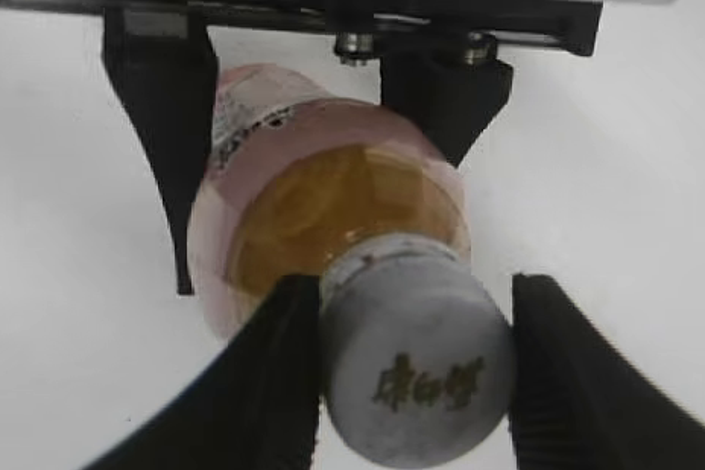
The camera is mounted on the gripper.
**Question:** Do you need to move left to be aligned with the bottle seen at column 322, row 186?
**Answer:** Yes.

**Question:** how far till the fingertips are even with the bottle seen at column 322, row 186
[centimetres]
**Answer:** 2.8 cm.

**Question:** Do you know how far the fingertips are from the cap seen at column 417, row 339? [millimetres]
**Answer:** 16 mm.

